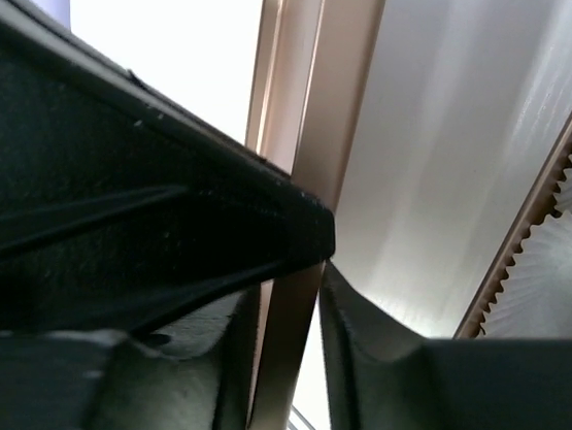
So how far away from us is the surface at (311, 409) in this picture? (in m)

0.273 m

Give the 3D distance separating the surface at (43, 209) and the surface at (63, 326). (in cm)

2.1 cm

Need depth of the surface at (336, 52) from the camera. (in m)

0.080 m

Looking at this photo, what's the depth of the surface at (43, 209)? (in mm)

65 mm

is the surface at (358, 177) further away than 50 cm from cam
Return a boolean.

False

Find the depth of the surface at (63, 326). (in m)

0.071 m

